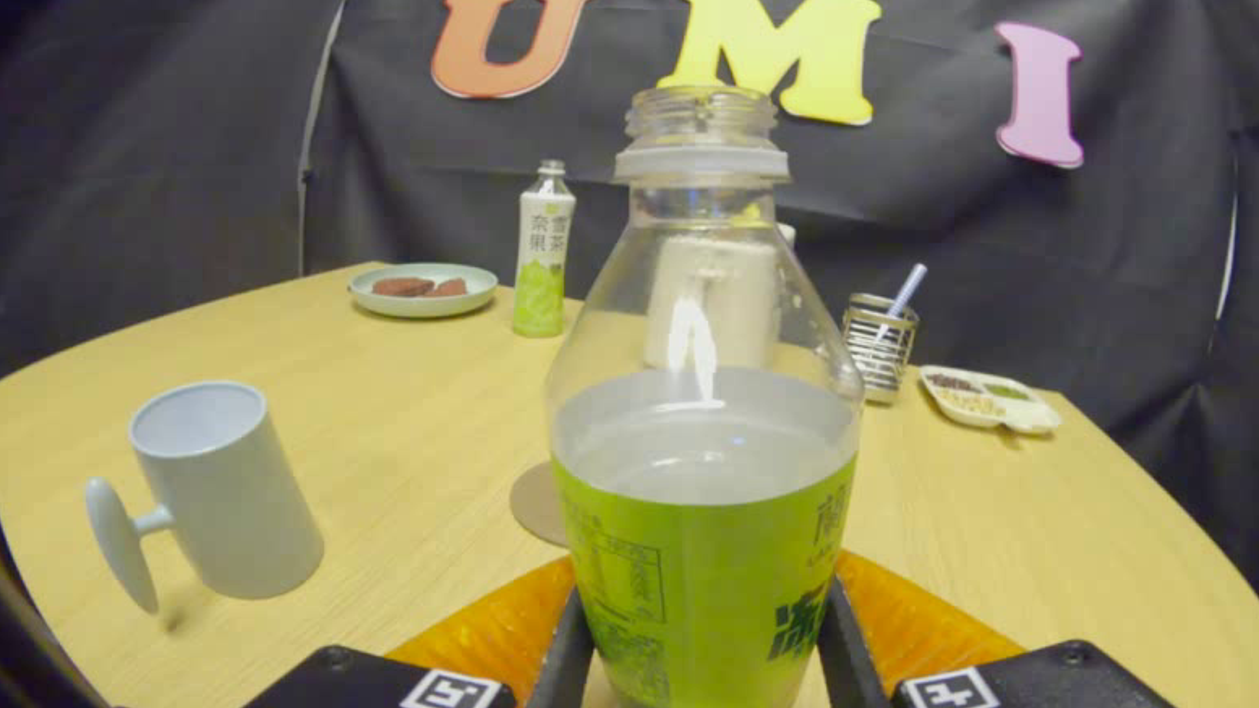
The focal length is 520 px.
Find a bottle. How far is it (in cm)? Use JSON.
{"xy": [705, 379], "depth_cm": 8.8}
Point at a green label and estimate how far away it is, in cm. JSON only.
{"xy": [705, 574], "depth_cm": 8.6}
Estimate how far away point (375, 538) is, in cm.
22.9
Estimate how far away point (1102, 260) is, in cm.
63.0
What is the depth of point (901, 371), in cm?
50.8
